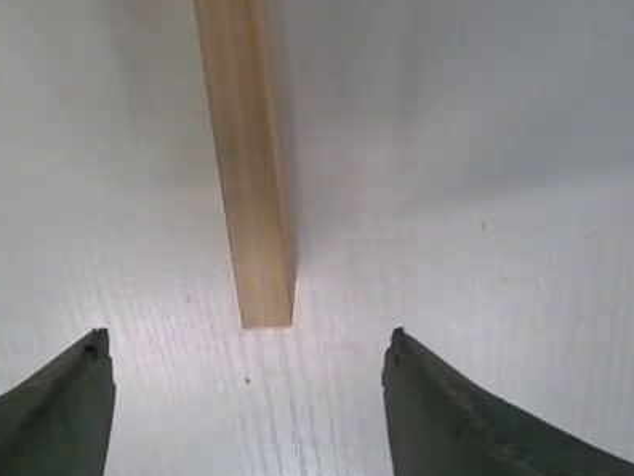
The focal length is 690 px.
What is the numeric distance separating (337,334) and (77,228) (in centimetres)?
7.5

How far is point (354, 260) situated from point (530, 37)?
6.6 cm

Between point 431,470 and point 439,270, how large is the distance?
0.079 metres

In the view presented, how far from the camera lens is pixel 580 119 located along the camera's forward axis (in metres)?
0.164

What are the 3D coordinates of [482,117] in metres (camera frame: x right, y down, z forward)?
(0.038, -0.027, 0.164)

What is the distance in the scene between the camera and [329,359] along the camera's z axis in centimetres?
19.2

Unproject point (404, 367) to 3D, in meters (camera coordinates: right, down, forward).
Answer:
(0.015, 0.024, 0.126)

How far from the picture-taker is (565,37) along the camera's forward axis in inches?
6.16

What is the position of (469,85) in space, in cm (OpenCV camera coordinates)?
(3.4, -3.4, 16.1)

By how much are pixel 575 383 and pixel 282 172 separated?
9.9cm

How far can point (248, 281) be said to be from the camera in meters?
0.172

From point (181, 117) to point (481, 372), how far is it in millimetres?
105

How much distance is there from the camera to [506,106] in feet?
0.533

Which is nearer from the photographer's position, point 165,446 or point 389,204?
point 389,204

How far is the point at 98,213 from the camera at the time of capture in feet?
0.575

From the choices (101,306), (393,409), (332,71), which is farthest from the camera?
(101,306)

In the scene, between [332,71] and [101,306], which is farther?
[101,306]

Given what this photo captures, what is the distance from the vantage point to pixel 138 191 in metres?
0.173

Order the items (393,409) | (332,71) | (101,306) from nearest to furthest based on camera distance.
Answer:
1. (393,409)
2. (332,71)
3. (101,306)

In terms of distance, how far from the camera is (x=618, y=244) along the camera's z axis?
17.6 cm

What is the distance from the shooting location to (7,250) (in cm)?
18.0

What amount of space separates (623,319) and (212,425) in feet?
0.383

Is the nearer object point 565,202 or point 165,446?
point 565,202
